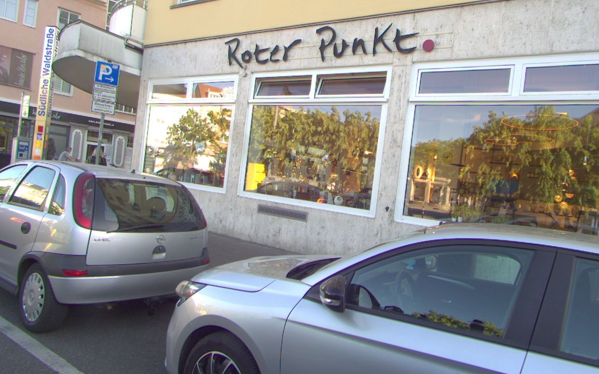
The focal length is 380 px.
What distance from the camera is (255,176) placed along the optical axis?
28.6 feet

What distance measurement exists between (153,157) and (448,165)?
842cm

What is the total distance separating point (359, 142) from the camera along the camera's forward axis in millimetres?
12712

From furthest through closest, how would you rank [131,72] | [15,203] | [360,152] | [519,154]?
[519,154], [360,152], [131,72], [15,203]

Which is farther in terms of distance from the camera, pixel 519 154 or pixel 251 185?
pixel 519 154

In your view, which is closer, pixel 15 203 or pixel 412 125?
pixel 15 203

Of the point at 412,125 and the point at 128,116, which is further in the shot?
the point at 128,116

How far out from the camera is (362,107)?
23.3 feet

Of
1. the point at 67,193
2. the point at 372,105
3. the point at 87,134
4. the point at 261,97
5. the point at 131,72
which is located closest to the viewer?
the point at 67,193

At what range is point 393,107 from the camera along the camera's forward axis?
6.43 metres

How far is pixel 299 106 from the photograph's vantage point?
7566 mm

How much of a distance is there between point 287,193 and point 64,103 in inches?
852

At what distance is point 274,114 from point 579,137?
34.2ft

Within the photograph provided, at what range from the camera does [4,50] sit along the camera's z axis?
2287 cm

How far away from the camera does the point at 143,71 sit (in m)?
10.5

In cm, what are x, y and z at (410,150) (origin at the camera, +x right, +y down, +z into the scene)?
(186, -59, 626)

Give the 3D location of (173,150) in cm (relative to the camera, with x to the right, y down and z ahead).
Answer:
(-359, -101, 1124)

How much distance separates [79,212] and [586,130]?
13.4 meters

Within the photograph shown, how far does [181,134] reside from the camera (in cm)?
1143

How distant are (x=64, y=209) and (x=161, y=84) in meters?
7.48

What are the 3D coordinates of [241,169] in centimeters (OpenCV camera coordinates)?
(-126, -37, 838)

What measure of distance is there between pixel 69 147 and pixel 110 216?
24.9 metres

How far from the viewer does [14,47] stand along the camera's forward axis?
23.3 meters
